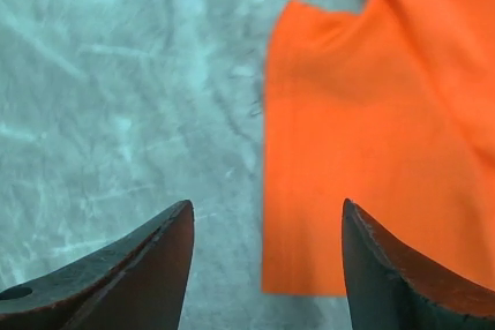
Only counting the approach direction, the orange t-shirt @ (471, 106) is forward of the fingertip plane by 8.6 centimeters.
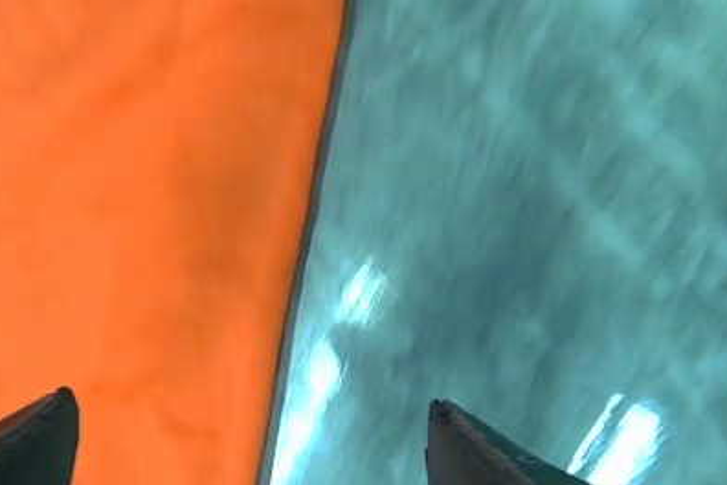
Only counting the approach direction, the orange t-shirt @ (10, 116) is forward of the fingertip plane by 16.3 centimeters.
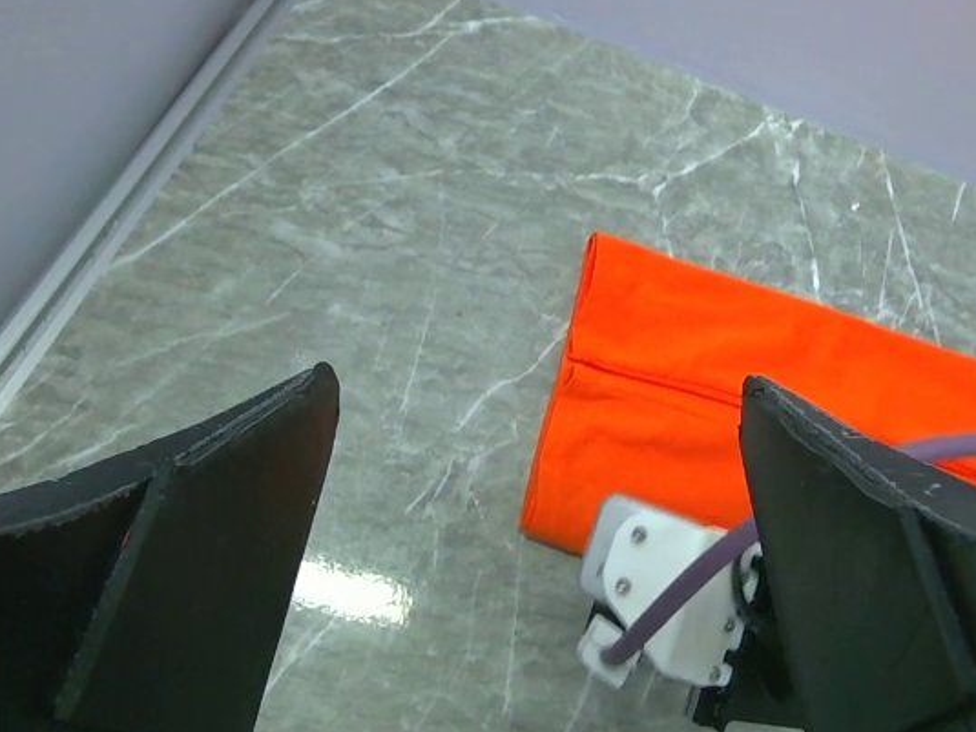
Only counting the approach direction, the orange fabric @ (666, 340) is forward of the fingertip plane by 21.3 centimeters.
